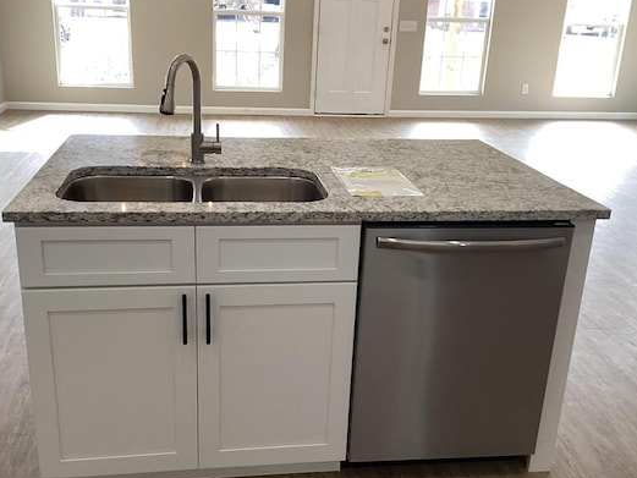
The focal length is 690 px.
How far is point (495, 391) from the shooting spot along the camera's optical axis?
6.73 ft

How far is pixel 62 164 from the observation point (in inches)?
82.3

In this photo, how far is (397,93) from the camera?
27.6 feet

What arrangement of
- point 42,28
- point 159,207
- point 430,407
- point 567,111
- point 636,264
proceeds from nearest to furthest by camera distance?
point 159,207, point 430,407, point 636,264, point 42,28, point 567,111

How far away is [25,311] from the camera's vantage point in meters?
1.74

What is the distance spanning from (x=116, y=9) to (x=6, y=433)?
643cm

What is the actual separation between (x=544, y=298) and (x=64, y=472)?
1449 millimetres

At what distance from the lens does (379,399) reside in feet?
6.55

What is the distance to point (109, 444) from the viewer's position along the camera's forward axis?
1.91m

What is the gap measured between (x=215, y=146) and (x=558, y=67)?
7.61m

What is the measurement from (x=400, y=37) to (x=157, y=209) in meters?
7.02

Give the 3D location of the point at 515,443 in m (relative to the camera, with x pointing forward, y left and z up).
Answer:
(2.13, -0.61, -0.63)

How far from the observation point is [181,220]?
1.71 m

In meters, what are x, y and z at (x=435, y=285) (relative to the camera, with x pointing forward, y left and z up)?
(1.89, -0.32, -0.13)

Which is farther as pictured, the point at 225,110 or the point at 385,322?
the point at 225,110

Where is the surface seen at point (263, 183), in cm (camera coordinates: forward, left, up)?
(221, 18, 18)

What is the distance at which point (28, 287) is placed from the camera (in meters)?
1.71

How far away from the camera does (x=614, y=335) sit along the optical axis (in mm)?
3127

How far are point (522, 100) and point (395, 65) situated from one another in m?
1.76

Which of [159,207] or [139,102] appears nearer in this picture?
[159,207]

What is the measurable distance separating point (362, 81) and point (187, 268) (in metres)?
6.89

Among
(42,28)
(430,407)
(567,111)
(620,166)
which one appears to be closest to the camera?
(430,407)

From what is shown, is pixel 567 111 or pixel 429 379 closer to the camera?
pixel 429 379
